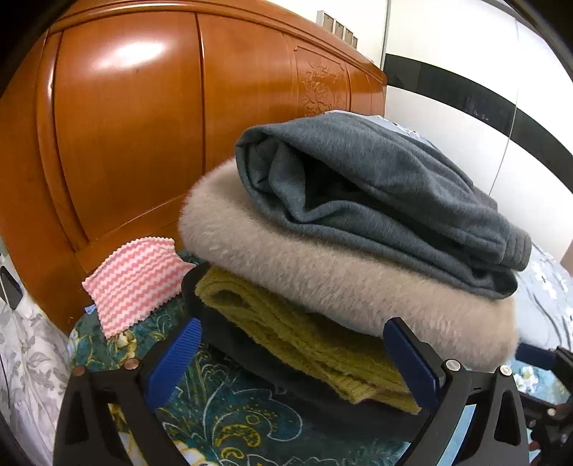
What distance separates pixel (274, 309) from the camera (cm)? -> 16.9cm
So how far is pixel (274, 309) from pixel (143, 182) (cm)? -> 31.8cm
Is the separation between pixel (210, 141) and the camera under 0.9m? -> yes
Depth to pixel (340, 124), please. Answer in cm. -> 12.4cm
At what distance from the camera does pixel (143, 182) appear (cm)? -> 30.0cm
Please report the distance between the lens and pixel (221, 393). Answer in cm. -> 24.5cm
